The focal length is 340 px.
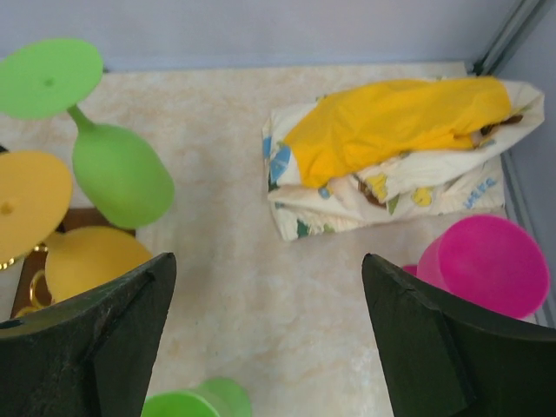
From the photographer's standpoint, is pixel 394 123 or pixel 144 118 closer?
pixel 394 123

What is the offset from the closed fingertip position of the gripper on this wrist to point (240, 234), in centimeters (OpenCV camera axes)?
(-4.5, 1.1, 29.6)

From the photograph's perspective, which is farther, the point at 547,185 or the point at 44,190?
the point at 547,185

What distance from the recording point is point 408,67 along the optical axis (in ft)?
1.781

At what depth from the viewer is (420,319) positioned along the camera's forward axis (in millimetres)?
91

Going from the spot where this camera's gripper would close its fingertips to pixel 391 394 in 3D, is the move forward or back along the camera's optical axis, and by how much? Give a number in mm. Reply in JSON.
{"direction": "back", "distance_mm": 36}

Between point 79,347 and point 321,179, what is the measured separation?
0.351m

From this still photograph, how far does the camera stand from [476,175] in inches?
17.25

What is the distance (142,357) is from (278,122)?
0.393 meters

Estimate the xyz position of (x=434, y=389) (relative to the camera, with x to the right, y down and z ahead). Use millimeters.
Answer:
(39, 44, 83)

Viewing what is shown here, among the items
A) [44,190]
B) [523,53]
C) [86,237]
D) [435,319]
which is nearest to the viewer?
[435,319]

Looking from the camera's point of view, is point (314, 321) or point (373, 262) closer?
point (373, 262)

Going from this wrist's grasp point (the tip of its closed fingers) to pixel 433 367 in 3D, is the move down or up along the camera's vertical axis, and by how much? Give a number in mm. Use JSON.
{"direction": "down", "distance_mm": 19}

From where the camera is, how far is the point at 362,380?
0.377 metres

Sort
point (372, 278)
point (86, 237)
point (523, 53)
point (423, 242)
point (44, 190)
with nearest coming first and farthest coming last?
point (372, 278)
point (44, 190)
point (86, 237)
point (423, 242)
point (523, 53)

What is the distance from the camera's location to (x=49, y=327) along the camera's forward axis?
69 millimetres

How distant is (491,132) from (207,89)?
408 millimetres

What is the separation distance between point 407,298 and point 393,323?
16 millimetres

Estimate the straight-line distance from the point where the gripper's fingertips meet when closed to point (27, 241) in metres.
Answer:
0.126

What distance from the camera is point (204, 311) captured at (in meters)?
0.410

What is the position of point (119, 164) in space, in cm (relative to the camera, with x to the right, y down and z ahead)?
(-13.7, -4.0, 29.2)

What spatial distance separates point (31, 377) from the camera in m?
0.061

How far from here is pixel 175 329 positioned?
403 mm

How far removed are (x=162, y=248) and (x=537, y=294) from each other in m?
0.394

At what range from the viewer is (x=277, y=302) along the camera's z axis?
1.350ft

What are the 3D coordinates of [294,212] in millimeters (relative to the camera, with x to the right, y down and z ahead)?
(20, 1, 421)

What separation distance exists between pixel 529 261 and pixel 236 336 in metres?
0.300
